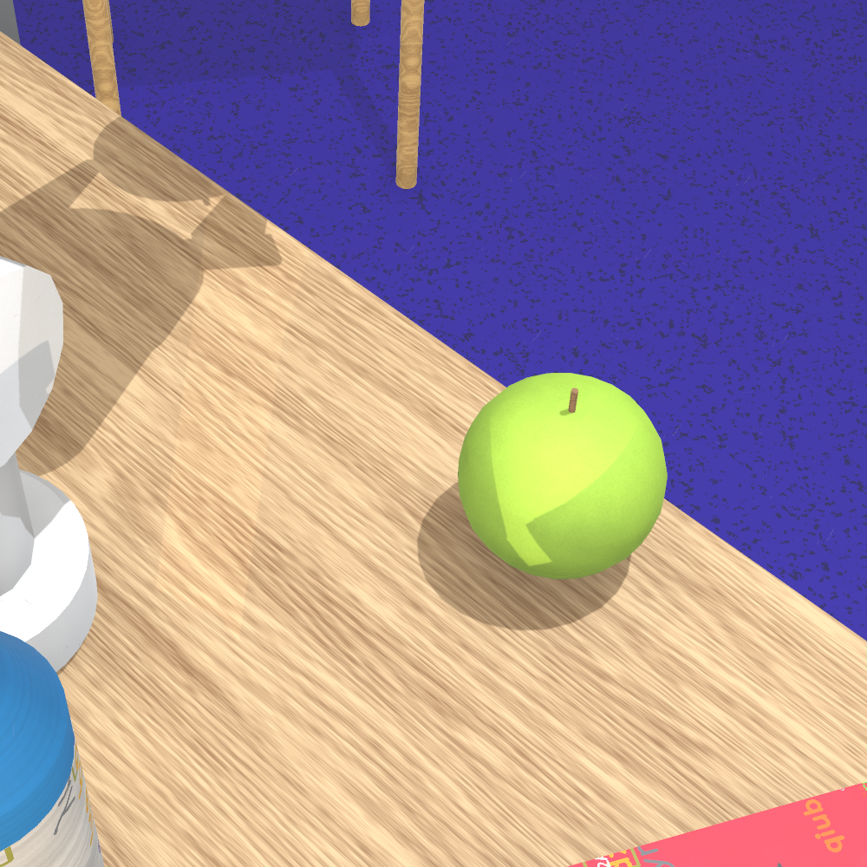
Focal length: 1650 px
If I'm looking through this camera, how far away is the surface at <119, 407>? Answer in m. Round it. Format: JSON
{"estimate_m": 0.67}
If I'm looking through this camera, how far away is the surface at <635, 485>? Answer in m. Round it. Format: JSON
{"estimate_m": 0.57}
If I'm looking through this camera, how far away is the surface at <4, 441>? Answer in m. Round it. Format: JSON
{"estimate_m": 0.50}
